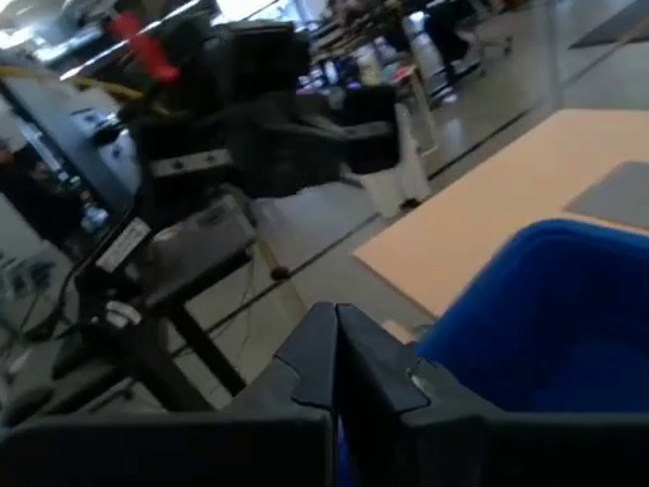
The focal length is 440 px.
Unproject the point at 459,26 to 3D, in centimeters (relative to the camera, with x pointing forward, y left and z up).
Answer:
(389.6, -117.8, 191.1)

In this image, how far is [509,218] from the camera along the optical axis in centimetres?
97.4

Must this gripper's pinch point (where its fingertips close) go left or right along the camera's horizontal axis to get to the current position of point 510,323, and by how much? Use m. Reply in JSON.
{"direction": "right", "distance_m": 0.213}

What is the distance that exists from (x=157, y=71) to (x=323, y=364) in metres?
0.338

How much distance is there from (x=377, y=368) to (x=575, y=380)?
56.6 centimetres

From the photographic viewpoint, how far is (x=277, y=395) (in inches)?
2.42

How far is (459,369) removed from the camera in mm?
509

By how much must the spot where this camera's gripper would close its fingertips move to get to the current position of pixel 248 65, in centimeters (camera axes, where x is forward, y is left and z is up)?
(19.2, 5.8, 14.3)

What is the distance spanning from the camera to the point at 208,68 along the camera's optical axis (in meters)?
0.350

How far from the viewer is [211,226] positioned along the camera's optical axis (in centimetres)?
121.5

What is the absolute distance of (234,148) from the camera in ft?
0.938

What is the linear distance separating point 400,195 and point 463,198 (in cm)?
162.2

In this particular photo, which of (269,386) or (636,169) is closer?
(269,386)

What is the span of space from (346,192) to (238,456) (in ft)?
11.564

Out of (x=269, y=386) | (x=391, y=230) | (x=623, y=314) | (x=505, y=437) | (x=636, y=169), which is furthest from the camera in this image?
(x=391, y=230)

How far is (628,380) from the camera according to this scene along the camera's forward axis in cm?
50.9

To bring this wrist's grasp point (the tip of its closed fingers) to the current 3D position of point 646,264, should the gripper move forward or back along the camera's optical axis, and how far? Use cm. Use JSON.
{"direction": "forward", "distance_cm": 31.8}

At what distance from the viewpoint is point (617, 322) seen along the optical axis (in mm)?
504

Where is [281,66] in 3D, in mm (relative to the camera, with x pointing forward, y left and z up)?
(313, 31, 127)

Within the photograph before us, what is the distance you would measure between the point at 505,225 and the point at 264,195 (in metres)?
0.796

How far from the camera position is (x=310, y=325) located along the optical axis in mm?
89

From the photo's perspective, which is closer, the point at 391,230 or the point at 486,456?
the point at 486,456

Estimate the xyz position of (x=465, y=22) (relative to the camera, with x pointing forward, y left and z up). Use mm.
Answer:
(3902, -1238, 1949)

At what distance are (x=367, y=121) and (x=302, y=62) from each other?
0.066 meters

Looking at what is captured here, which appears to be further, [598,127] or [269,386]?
[598,127]

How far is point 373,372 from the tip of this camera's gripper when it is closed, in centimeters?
3.8

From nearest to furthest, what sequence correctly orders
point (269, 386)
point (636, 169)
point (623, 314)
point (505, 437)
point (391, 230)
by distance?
point (505, 437) → point (269, 386) → point (623, 314) → point (636, 169) → point (391, 230)
